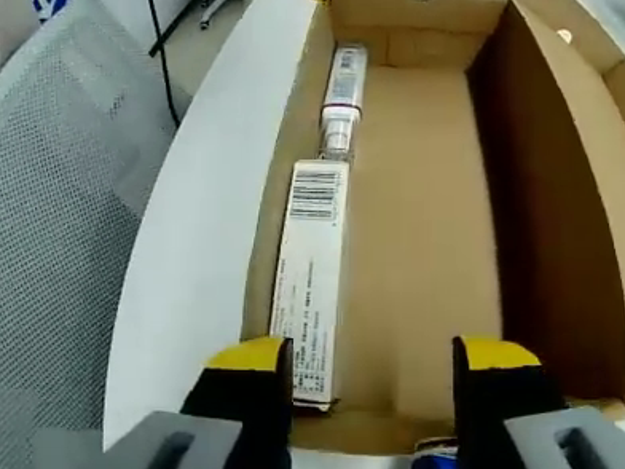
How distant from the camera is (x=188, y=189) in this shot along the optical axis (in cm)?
25.8

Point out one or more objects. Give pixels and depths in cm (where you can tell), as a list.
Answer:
- grey mesh chair [11, 279]
- white tube [343, 94]: 23.1 cm
- open cardboard shoe box [418, 200]: 22.0 cm
- long white carton [311, 279]: 14.7 cm

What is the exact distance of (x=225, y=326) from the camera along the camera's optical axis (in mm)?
210

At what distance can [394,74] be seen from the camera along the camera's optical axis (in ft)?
0.890

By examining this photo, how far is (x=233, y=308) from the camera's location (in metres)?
0.214

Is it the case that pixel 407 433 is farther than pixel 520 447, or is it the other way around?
pixel 407 433

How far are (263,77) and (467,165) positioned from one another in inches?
8.15

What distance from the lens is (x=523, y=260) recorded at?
0.594 ft

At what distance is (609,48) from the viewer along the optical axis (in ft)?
0.616

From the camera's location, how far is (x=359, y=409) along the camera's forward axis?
0.174m

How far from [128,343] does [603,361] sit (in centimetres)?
28.6

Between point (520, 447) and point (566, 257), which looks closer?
point (520, 447)

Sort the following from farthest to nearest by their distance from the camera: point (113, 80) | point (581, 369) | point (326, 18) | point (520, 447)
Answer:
point (113, 80), point (326, 18), point (581, 369), point (520, 447)

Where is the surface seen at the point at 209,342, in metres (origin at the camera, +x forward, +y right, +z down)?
(0.207, -0.069, 0.071)

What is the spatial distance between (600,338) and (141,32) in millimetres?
2077

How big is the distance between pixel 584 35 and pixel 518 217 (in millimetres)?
202

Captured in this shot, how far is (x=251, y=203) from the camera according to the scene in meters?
0.243

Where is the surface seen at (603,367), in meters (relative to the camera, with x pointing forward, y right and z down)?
(0.096, 0.120, 0.065)
